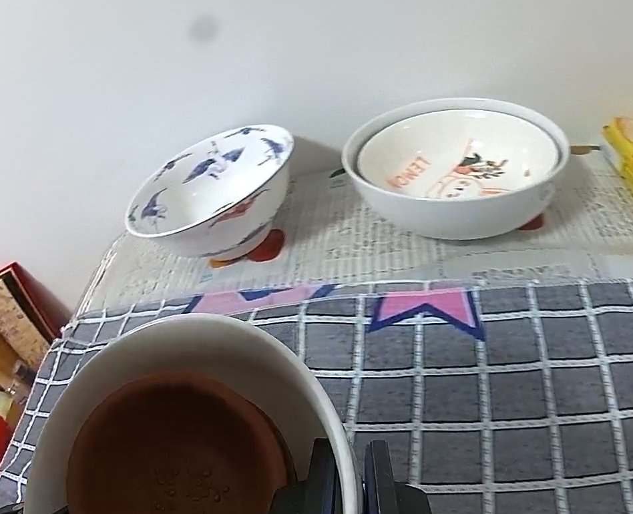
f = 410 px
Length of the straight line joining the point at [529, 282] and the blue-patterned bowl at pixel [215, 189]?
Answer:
approx. 13.6 inches
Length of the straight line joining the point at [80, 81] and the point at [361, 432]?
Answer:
approx. 19.8 inches
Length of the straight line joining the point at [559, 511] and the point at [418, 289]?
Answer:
approx. 7.1 inches
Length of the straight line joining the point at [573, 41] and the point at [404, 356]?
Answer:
approx. 14.9 inches
